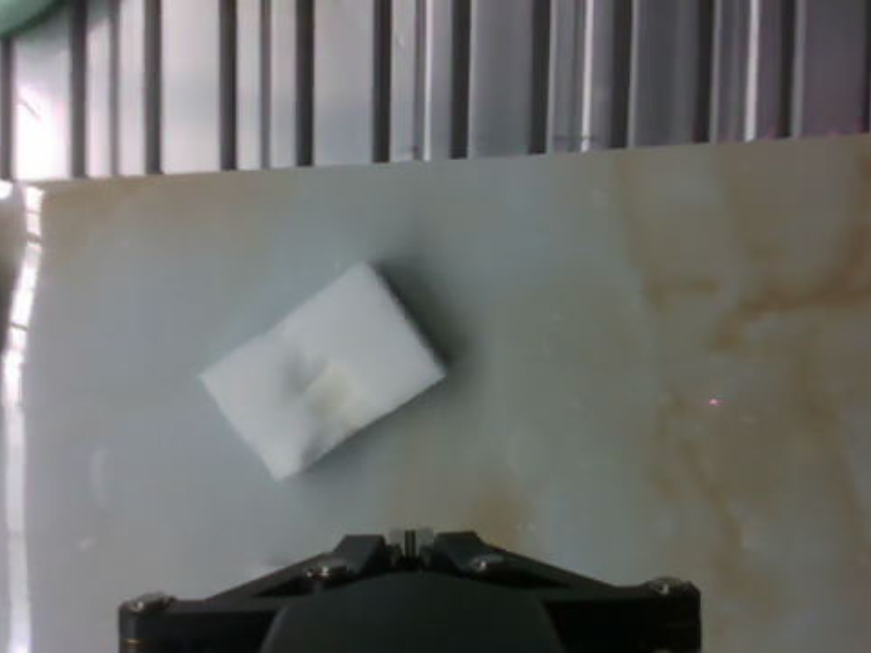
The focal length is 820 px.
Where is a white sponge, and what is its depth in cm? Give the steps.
Pixel: (340, 363)
Edges: (238, 431), (405, 318)
Span in the image = sqrt((405 - 238)^2 + (431 - 318)^2) = 202 px
Real span: about 10.0 cm
Depth = focal length * real span / span in the image = 820 * 10.0 / 202 = 40.6 cm
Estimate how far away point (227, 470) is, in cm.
43.1
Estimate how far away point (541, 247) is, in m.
0.41
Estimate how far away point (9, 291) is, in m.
0.43
